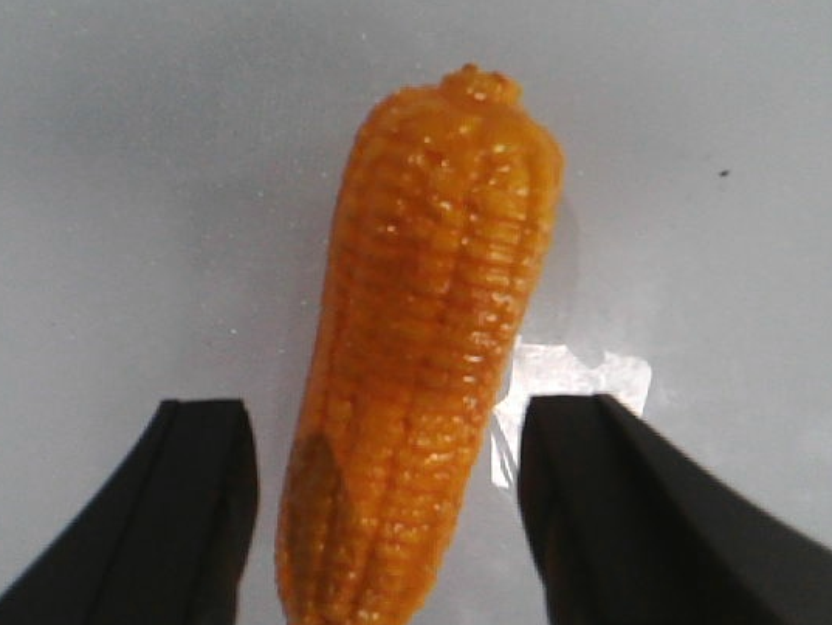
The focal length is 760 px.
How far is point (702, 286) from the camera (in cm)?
17.4
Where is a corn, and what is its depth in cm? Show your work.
Pixel: (453, 177)
Endpoints: (318, 336), (500, 378)
Size in pixels = √((500 - 318)² + (378 - 336)²) = 187 px
Physical size ≈ 3.5 cm
Depth = focal length · physical size / size in pixels = 760 · 3.5 / 187 = 14.2 cm
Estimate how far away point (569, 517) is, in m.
0.10
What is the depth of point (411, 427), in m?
0.14
